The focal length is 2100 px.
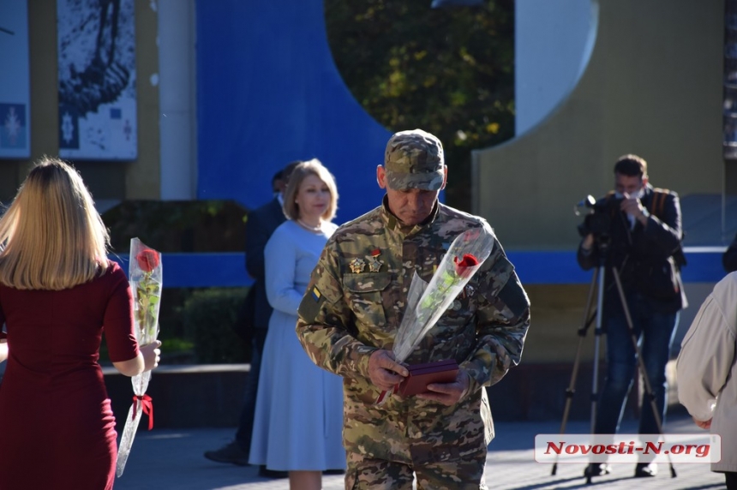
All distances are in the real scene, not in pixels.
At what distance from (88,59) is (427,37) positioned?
23.5 metres

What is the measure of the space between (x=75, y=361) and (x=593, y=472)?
7001 mm

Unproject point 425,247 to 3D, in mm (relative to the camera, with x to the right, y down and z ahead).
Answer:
(194, 7, 7152)

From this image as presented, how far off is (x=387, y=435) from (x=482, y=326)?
1.92 ft

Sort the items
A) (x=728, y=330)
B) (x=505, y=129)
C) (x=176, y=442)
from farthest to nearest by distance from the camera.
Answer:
(x=505, y=129) → (x=176, y=442) → (x=728, y=330)

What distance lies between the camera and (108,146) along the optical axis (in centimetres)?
1711

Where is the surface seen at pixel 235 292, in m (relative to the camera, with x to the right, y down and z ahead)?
(-1.40, 0.50, 22.03)

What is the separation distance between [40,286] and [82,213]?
0.31 meters

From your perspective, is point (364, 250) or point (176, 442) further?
point (176, 442)

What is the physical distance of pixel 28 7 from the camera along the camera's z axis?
54.3 ft

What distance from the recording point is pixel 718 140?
65.6ft

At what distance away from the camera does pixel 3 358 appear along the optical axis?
7.92m

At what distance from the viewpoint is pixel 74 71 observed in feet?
55.5

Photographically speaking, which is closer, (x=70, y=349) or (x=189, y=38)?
(x=70, y=349)

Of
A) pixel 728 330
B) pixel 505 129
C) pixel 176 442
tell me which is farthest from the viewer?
pixel 505 129

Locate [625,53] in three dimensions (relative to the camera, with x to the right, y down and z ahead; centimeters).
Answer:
(239, -178, 1953)

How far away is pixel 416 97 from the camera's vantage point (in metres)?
41.9

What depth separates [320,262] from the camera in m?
7.48

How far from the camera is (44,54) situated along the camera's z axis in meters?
16.7

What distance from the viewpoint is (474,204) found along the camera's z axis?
19.3m

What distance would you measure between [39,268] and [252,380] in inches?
293

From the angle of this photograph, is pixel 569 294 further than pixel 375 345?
Yes

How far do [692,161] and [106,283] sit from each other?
514 inches
